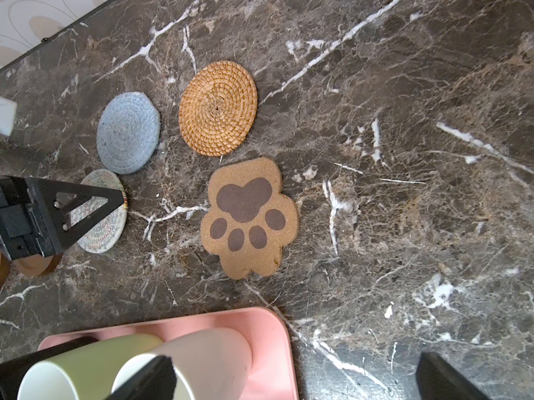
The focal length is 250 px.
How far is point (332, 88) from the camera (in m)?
0.263
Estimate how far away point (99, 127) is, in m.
0.360
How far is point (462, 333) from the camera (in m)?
0.217
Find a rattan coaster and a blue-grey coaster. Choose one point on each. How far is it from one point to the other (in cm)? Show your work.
Rattan coaster: pixel (217, 113), depth: about 29.9 cm
Blue-grey coaster: pixel (128, 126), depth: about 33.9 cm
Offset across the image: about 13.1 cm
Depth offset = 33.9 - 29.9 = 4.0 cm
Straight-line distance = sqrt(offset across the image^2 + depth offset^2) = sqrt(13.1^2 + 4.0^2) = 13.7 cm
